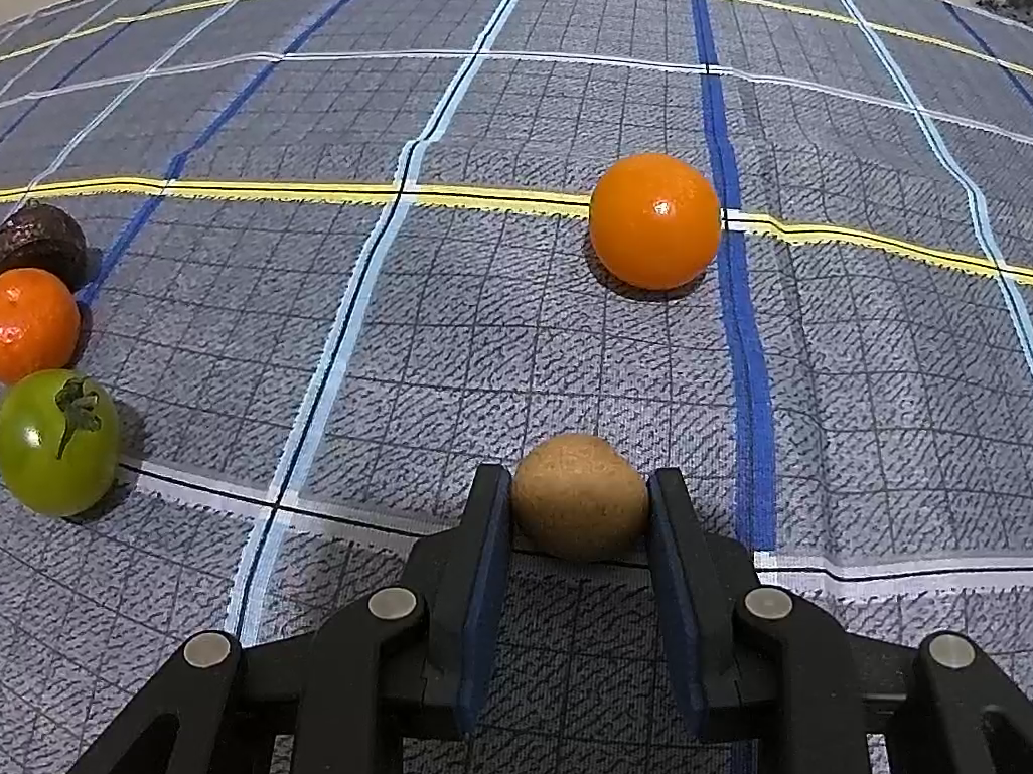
> Is the list [the small fruit near (655,208), the green tomato near (56,432)] already sorted by image x from largest to smallest, with x growing rightward?
yes
> To increase the gap between the small fruit near (655,208) and the green tomato near (56,432) by moving only the small fruit near (655,208), do I sweep it right or left in the image?
right
